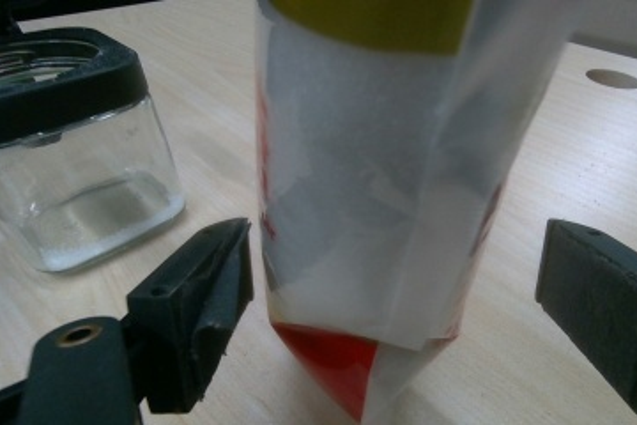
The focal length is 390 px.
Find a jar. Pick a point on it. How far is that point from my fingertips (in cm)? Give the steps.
Where the fingertips would meet: pixel (388, 234), depth: about 11.2 cm
Jar: pixel (71, 167), depth: about 15.5 cm
Ahead = object depth - fingertip depth = 15.5 - 11.2 = 4.3 cm
Right of the fingertips: about -12.5 cm
Down from the fingertips: about -2.5 cm
Distance = sqrt(ahead^2 + right^2 + down^2) = sqrt(4.3^2 + (-12.5)^2 + (-2.5)^2) = 13.5 cm
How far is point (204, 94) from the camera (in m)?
0.322
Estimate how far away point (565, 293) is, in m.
0.089
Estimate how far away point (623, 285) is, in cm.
7.2
